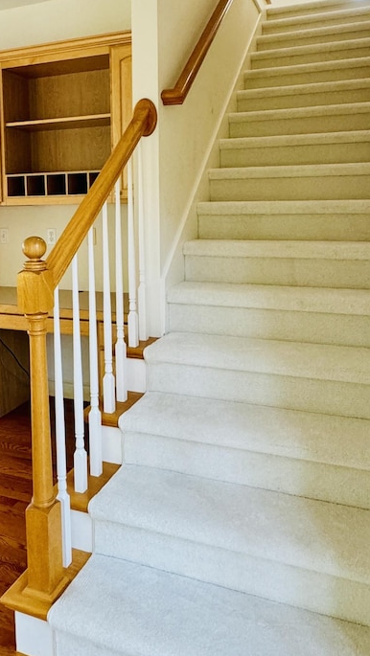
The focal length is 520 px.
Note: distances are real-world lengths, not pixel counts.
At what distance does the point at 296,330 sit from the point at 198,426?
23.2 inches

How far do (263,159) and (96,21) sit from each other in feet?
4.59

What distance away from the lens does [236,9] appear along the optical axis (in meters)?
3.30

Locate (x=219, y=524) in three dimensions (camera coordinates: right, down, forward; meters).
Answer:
(0.10, 0.56, 1.63)

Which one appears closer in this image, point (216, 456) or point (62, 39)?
point (216, 456)

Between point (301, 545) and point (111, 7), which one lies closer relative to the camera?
point (301, 545)

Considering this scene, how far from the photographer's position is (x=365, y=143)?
271cm

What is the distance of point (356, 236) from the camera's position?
241 cm

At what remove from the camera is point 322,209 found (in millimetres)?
2443

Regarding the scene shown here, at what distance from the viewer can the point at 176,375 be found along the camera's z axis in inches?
82.7

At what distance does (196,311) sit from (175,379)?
1.12 feet

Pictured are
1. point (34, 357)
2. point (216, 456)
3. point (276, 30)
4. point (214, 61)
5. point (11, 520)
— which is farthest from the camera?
point (276, 30)

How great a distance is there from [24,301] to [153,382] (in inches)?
33.6

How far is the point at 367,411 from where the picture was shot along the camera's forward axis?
6.20ft

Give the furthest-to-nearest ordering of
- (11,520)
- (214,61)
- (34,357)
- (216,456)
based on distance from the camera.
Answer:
1. (214,61)
2. (11,520)
3. (216,456)
4. (34,357)

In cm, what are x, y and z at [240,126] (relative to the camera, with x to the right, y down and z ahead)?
(35, -129, 319)

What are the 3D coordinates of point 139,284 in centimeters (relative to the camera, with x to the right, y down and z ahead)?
(-20, -19, 223)

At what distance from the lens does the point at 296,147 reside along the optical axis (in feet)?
9.35

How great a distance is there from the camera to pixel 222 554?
5.34 feet

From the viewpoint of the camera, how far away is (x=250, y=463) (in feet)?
5.92

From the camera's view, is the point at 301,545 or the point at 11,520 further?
the point at 11,520

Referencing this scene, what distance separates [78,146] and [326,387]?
225 cm

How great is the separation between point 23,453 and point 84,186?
5.21 feet
